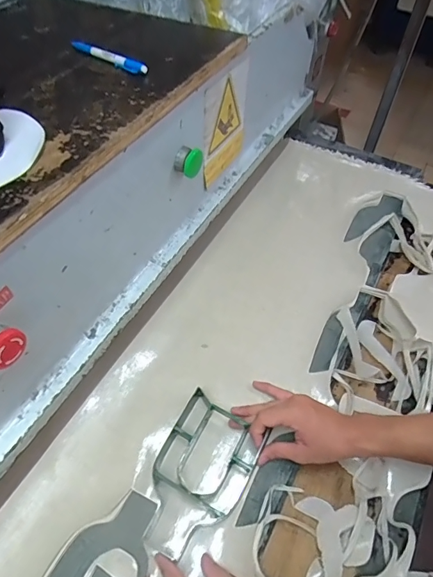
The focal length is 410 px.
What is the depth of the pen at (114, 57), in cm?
51.3
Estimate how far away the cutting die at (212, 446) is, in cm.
51.7
